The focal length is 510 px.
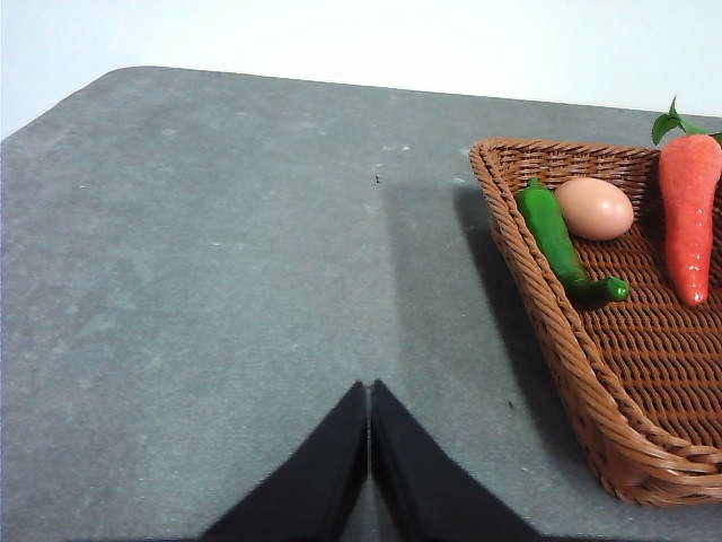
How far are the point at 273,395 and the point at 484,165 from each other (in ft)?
0.711

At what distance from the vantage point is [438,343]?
306 millimetres

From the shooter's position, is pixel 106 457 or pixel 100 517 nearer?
pixel 100 517

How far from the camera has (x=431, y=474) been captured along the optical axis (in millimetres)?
79

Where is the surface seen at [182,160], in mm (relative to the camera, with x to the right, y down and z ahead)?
(-173, -103, 475)

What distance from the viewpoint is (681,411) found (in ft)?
0.859

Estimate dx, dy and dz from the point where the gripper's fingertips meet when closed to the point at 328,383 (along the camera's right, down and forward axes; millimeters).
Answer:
(-23, 30, 150)

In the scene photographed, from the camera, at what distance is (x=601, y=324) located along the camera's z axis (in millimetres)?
311

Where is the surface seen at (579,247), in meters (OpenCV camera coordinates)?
(0.156, -0.018, 0.382)

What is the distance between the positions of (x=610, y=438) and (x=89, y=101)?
0.618 metres

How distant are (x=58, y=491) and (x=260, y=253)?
0.191 meters

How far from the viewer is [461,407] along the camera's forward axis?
26.9 cm

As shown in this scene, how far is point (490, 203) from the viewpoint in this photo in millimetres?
327

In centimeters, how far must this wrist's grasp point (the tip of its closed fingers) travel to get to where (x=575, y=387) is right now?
12.0

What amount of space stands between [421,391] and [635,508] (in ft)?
0.360

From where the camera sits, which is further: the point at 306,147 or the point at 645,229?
the point at 306,147

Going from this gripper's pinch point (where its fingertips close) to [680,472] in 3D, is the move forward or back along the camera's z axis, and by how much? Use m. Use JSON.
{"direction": "forward", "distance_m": 0.051}

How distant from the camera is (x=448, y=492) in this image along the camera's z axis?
7.5 cm

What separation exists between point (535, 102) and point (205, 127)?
440mm

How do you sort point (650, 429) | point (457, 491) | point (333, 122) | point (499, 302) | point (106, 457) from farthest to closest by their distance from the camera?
point (333, 122)
point (499, 302)
point (106, 457)
point (650, 429)
point (457, 491)

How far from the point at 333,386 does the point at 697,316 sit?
0.235 metres

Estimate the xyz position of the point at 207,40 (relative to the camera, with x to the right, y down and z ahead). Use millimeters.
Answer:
(-212, -303, 673)

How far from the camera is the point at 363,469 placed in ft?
0.358

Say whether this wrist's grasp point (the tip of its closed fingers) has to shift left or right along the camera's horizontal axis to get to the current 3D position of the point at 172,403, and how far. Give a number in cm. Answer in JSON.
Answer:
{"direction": "left", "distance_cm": 9.9}

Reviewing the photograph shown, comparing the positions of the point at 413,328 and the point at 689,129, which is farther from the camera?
the point at 689,129

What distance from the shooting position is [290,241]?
382 millimetres

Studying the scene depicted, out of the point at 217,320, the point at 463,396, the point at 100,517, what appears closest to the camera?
the point at 100,517
